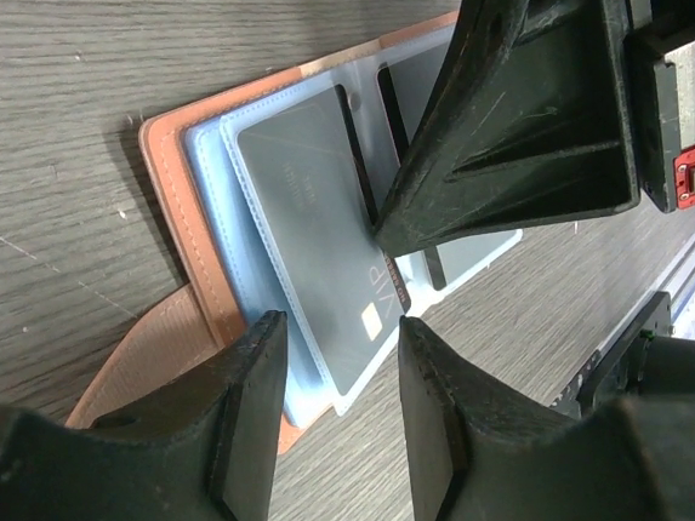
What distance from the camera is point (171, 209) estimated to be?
0.418ft

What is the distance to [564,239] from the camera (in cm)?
31.7

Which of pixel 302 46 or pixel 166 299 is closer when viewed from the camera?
pixel 166 299

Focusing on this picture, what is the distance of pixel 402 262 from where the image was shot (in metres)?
0.19

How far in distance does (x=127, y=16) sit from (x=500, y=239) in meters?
0.16

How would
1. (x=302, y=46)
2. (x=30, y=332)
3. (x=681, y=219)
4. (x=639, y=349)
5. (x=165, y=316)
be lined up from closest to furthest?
1. (x=30, y=332)
2. (x=165, y=316)
3. (x=302, y=46)
4. (x=639, y=349)
5. (x=681, y=219)

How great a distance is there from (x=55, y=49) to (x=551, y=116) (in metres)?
0.12

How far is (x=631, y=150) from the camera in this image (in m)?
0.14

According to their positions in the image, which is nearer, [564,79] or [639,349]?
[564,79]

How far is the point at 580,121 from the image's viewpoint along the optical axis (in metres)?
0.15

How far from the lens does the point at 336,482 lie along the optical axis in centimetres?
18.3

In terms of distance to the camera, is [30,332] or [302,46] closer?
[30,332]

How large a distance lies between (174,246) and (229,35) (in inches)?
2.36

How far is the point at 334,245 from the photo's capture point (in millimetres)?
164

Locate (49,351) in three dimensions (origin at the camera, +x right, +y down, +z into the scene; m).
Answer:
(-0.066, 0.020, 0.115)

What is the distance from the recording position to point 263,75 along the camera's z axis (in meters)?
0.15

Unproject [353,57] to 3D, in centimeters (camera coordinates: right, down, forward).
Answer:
(0.2, -6.8, 17.7)

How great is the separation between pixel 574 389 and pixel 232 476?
12.40 inches

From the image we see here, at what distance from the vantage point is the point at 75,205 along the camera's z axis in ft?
0.38

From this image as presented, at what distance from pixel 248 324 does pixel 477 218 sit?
0.08 metres

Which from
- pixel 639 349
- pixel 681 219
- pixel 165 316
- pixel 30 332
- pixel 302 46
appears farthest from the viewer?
pixel 681 219

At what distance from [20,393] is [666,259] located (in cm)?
54.0

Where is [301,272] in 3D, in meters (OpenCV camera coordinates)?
(-0.013, 0.003, 0.153)
